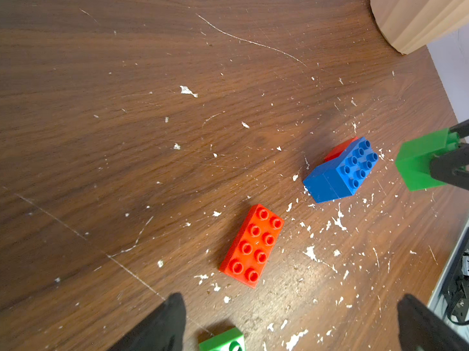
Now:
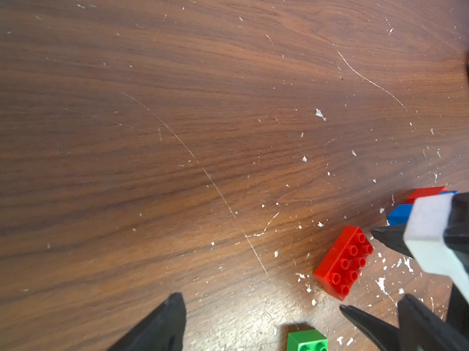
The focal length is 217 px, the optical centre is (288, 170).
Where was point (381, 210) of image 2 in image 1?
[295, 177]
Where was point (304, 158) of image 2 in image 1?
[176, 146]
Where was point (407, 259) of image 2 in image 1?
[337, 219]
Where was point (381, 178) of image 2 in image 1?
[288, 143]
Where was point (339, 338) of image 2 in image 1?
[270, 326]
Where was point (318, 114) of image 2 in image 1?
[184, 91]
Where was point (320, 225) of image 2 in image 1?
[216, 214]
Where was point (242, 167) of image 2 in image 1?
[82, 178]
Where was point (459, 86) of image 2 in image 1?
[365, 28]
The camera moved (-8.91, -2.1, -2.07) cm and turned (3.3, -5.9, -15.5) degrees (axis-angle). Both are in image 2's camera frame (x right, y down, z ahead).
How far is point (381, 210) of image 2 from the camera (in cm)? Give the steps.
Match in image 1: (295, 177)
Lens distortion: small
Without the rotation = (295, 177) rotated by (-3.3, 5.9, 15.5) degrees = (313, 194)
Shift in x = 313 - 381 = -68 px
Pixels from centre = 313 - 288 = 25 px
Depth = (focal length × move right - pixels from centre × move ahead) / shift = (217 × (-8.91) - 25 × (-2.07)) / (-68) = (-1933.47 - (-51.75)) / (-68) = -1881.72 / (-68) = 27.7 cm
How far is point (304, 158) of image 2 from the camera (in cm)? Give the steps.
Match in image 1: (176, 146)
Lens distortion: small
Without the rotation = (176, 146) rotated by (-3.3, 5.9, 15.5) degrees = (212, 135)
Shift in x = 212 - 304 = -92 px
Pixels from centre = 212 - 288 = -76 px
Depth = (focal length × move right - pixels from centre × move ahead) / shift = (217 × (-8.91) - (-76) × (-2.07)) / (-92) = (-1933.47 - 157.32) / (-92) = -2090.79 / (-92) = 22.7 cm
